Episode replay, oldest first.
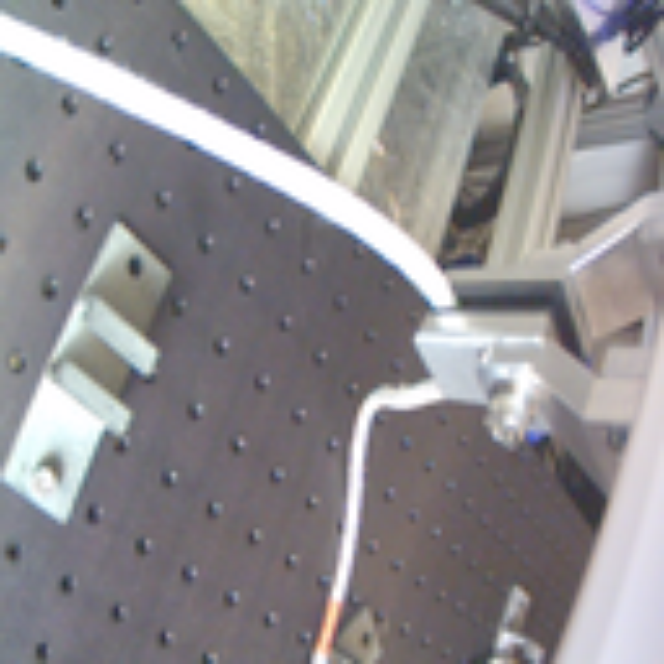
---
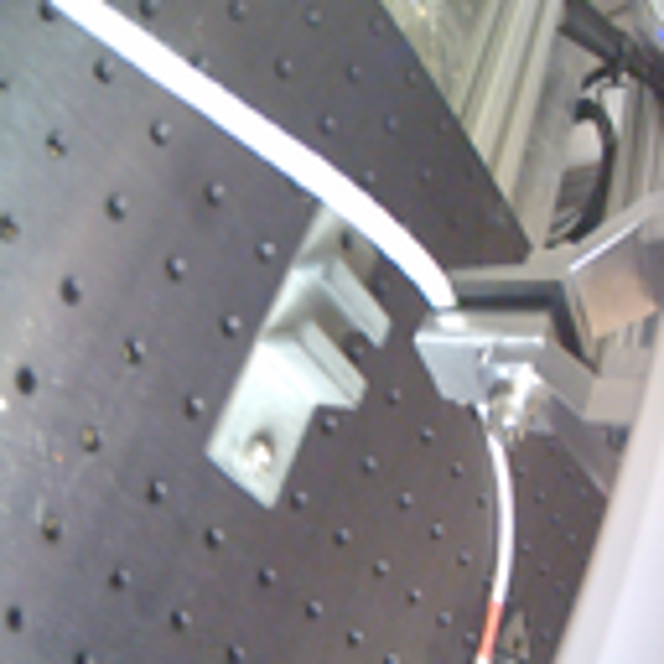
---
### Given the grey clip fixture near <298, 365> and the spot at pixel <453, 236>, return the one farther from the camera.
The spot at pixel <453, 236>

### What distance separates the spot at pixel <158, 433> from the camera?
16.8 centimeters

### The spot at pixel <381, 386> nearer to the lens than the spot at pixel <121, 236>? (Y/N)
N

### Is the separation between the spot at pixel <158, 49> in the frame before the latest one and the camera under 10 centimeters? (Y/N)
N

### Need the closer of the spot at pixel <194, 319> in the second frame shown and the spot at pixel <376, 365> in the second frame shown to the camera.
The spot at pixel <194, 319> in the second frame shown

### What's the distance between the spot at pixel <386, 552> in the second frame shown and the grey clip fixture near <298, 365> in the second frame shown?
8.3 centimeters

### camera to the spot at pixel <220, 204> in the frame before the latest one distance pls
23.8 centimeters

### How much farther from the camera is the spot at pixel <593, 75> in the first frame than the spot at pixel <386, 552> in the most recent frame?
28.4 centimeters

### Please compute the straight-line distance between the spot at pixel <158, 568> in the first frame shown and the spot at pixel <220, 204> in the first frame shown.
12.3 centimeters

